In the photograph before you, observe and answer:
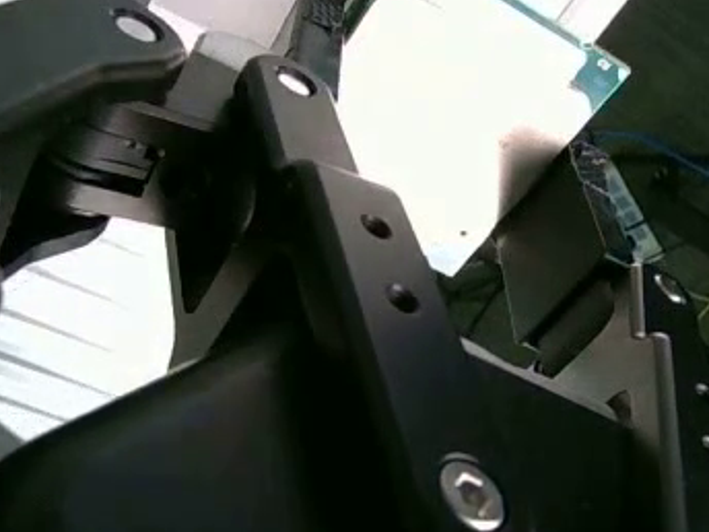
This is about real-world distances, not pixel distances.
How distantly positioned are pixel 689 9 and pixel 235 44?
3.926ft

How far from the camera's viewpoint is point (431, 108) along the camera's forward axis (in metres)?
0.150

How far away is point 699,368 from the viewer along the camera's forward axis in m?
0.107

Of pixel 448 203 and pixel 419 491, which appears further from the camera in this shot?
pixel 448 203

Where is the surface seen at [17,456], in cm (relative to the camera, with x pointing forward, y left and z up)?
(6.3, 2.6, -1.5)

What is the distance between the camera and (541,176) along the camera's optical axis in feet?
0.533

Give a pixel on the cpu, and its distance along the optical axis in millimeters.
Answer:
[493,50], 147 millimeters

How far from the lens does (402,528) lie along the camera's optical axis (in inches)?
2.56

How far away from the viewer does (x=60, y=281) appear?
450mm

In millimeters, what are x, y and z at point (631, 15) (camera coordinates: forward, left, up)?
(1169, -397, 358)

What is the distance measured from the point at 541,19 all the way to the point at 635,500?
0.297 ft

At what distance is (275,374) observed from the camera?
0.263 ft

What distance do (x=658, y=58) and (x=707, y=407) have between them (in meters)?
1.233

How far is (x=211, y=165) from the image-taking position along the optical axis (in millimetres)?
113

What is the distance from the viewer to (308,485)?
0.072 m

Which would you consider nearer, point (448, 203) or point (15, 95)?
point (15, 95)

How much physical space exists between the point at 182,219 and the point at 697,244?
144.3cm

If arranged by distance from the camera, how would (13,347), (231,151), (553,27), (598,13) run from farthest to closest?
(13,347) > (598,13) > (553,27) > (231,151)
